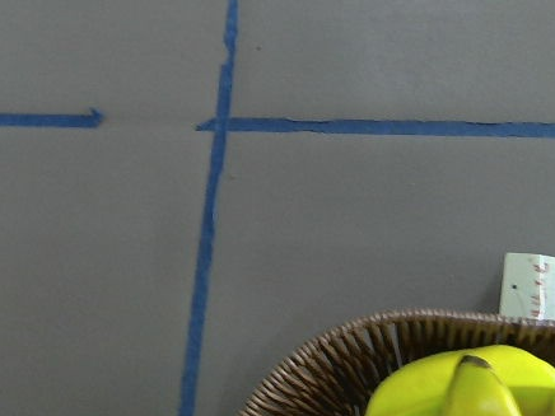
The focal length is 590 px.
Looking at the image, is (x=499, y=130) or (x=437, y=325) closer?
(x=437, y=325)

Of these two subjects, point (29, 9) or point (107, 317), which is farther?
point (29, 9)

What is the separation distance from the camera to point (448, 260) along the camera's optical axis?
1.196 feet

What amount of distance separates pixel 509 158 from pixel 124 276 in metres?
0.259

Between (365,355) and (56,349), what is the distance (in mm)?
200

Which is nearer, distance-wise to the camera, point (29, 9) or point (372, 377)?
point (372, 377)

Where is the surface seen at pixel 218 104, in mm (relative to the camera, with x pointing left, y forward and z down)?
(41, 406, -72)

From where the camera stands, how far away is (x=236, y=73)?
1.341 ft

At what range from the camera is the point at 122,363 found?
377 mm

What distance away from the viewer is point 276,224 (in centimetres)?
38.3

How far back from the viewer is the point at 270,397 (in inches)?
12.68

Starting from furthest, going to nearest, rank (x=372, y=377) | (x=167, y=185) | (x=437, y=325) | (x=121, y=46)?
1. (x=121, y=46)
2. (x=167, y=185)
3. (x=372, y=377)
4. (x=437, y=325)

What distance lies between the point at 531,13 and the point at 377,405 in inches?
10.72

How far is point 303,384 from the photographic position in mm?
329

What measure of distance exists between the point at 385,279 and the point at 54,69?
28.1 cm

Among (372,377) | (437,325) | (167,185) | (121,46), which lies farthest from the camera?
(121,46)

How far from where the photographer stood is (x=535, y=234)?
36.1 cm

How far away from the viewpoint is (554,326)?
0.306 metres

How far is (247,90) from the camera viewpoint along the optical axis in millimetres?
405

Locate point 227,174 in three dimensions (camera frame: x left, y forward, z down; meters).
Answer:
(0.034, 0.394, -0.022)

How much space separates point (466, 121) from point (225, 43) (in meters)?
0.173

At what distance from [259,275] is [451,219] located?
0.125 meters

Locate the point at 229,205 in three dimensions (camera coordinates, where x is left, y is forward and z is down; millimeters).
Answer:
(32, 389, -2)
